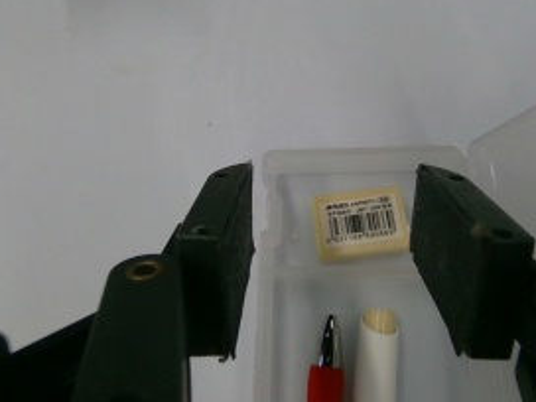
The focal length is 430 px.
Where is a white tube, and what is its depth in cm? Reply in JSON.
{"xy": [379, 351], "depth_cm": 13.5}
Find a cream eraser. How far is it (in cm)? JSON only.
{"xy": [361, 221], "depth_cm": 14.8}
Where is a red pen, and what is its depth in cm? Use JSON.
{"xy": [326, 373], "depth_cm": 13.3}
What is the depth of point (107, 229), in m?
0.171
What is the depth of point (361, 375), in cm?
13.6
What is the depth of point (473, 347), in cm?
7.4
